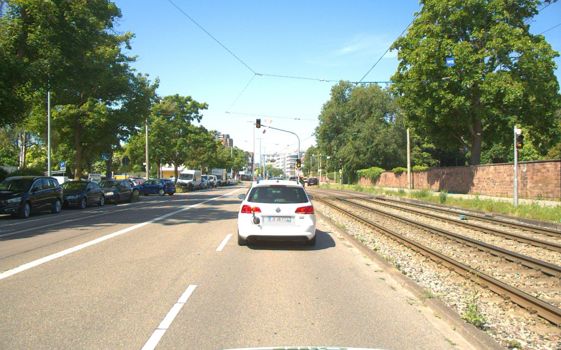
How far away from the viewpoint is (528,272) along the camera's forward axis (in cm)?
805

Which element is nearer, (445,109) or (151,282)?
(151,282)

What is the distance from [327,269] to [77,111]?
83.8ft

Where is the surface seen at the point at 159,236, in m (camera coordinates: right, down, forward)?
(-3.24, 1.57, 12.16)

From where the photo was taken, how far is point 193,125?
60728 millimetres

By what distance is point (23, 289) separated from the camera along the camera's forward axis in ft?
20.8

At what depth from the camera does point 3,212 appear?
722 inches

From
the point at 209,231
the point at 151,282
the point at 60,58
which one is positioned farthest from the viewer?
the point at 60,58

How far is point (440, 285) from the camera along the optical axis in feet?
21.7

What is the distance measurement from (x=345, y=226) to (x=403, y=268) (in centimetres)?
636

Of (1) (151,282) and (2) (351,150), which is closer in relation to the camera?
(1) (151,282)

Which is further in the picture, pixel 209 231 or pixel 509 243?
pixel 209 231

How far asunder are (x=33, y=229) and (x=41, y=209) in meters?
6.54

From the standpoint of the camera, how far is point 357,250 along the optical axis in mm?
9731

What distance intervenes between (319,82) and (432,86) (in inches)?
515

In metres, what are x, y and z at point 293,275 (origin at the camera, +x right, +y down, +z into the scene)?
(0.13, 1.56, 7.47)

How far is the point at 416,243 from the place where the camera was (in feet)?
34.5

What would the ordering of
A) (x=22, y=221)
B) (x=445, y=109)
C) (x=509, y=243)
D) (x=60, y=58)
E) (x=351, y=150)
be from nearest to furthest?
(x=509, y=243), (x=22, y=221), (x=60, y=58), (x=445, y=109), (x=351, y=150)

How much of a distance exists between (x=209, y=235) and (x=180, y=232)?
1003 millimetres

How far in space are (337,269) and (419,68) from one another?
2628cm

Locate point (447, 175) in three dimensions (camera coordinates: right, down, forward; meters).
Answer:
(13.54, 0.25, 39.34)

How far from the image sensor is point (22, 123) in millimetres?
22795

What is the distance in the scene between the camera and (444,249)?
34.9ft
